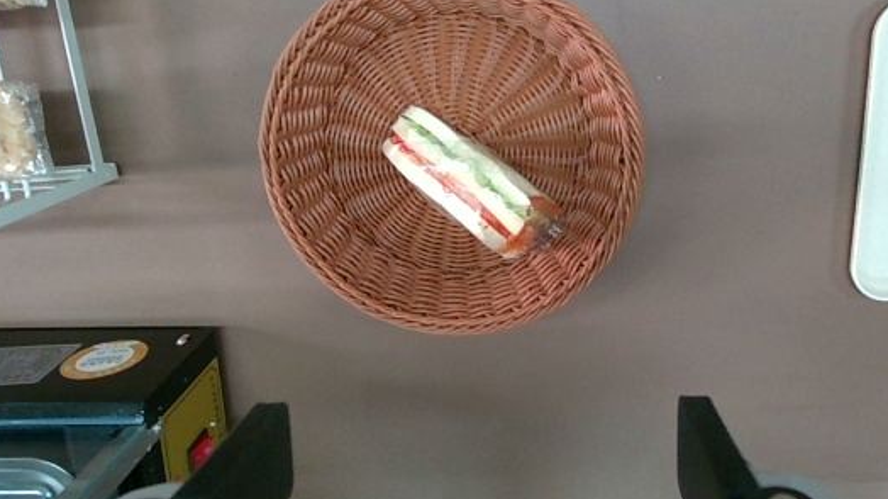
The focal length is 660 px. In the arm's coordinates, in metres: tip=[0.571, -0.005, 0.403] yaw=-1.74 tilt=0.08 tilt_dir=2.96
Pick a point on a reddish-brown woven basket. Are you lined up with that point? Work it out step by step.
Reddish-brown woven basket: at (473, 43)
Where the gripper would land: (511, 118)
Gap right in the picture: about -0.030 m
Gap up in the picture: about 0.061 m
Picture right, in the arm's axes = (cos(yaw), sin(yaw)) = (cos(-1.74), sin(-1.74)) = (-0.168, -0.986)
Picture up, in the arm's axes = (-sin(yaw), cos(yaw)) = (0.986, -0.168)
Move = gap right * picture right + gap up * picture up = -0.030 * (-0.168, -0.986) + 0.061 * (0.986, -0.168) = (0.065, 0.019) m
New position = tip + move = (0.571, -0.005) + (0.065, 0.019) = (0.636, 0.014) m
Length of the move = sqrt(0.065^2 + 0.019^2) = 0.068 m
Lined up (within 0.02 m)? 0.068 >= 0.02, so no
